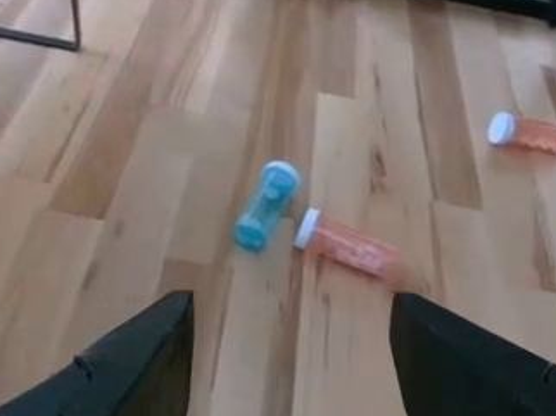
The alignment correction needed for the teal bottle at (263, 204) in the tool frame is 0.004 m to the left and 0.060 m down.
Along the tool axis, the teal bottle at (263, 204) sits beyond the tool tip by 0.256 m.
